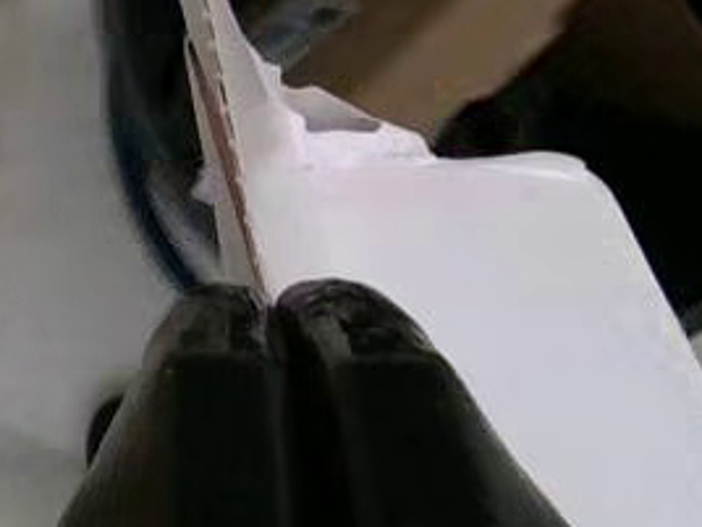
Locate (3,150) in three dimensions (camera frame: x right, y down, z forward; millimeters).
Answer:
(-213, -70, 633)

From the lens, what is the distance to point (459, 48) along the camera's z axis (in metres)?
0.388

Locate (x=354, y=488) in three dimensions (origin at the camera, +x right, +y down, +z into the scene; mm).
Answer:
(0, 14, 66)

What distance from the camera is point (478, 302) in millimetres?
166

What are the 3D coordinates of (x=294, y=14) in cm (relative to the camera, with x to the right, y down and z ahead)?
(-2.7, -11.7, 50.1)

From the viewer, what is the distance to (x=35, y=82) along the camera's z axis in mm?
640

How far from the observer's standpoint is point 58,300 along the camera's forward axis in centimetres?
63.1

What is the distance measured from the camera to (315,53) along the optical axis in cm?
45.0

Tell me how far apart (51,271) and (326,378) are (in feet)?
1.922

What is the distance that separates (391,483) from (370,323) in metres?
0.021

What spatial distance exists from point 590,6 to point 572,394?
329mm

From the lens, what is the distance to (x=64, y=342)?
63.0 centimetres

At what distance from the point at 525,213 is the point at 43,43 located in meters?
0.527

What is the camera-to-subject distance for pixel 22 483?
61.8 centimetres

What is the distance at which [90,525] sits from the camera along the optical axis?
0.066 metres

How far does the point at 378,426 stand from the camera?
0.227 ft

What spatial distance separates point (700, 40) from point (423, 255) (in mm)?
300

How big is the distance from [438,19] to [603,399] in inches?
10.21
